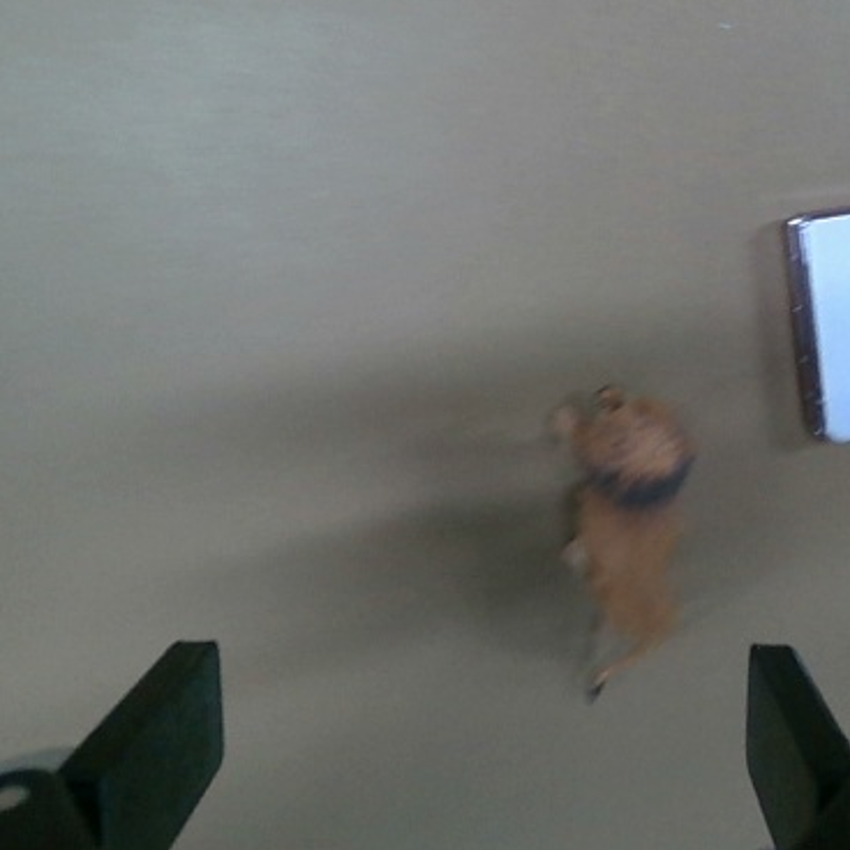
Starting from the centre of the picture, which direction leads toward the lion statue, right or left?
right
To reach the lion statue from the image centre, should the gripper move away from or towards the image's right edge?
towards
